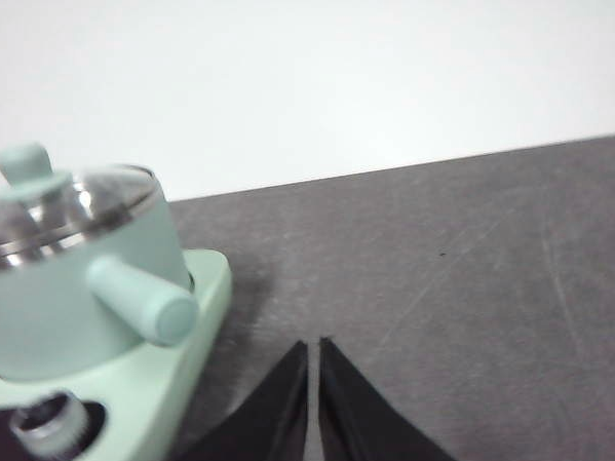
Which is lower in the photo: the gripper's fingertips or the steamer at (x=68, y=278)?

The gripper's fingertips

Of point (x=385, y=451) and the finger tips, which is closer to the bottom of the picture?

Point (x=385, y=451)

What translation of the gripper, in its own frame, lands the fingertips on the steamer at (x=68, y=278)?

14.6 cm left, 4.7 cm down, 14.8 cm forward

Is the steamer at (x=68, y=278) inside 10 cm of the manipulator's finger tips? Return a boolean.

False

